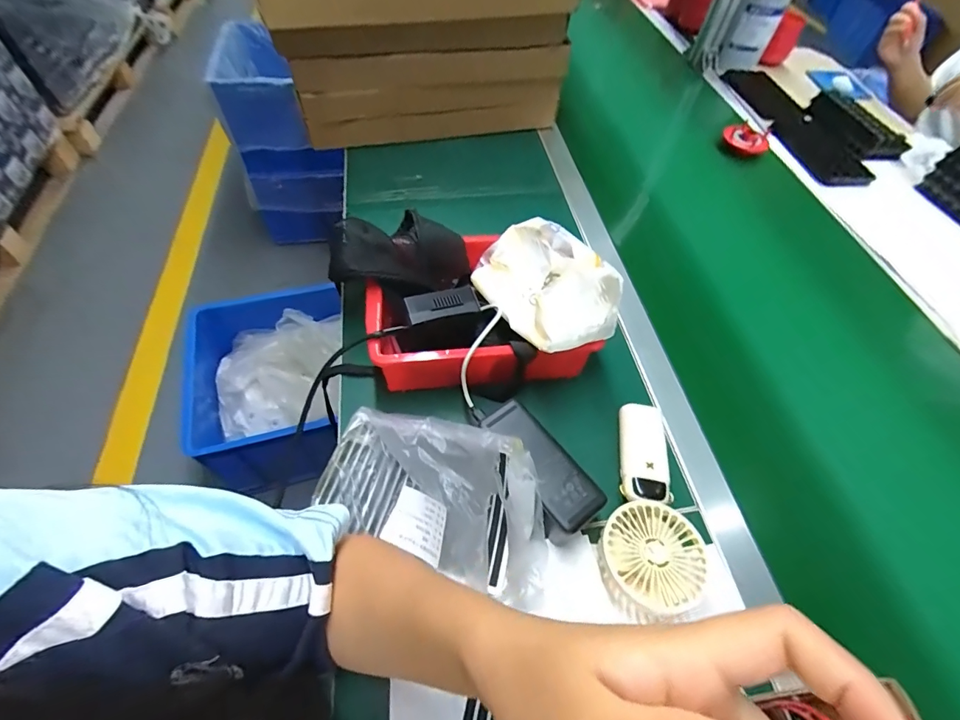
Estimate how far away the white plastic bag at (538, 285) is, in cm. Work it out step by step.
Edges: (495, 241), (611, 336)
True size ~ 15.5 cm
Size in pixels = sqrt((611 - 495)**2 + (336 - 241)**2) = 150 px
Focal length ~ 430 px
Distance = focal length * true size / size in pixels = 430 * 15.5 / 150 = 44.4 cm
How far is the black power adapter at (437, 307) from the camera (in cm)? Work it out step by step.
Edges: (407, 311), (477, 298)
True size ~ 7.0 cm
Size in pixels = sqrt((477 - 407)**2 + (311 - 298)**2) = 71 px
Distance = focal length * true size / size in pixels = 430 * 7.0 / 71 = 42.4 cm
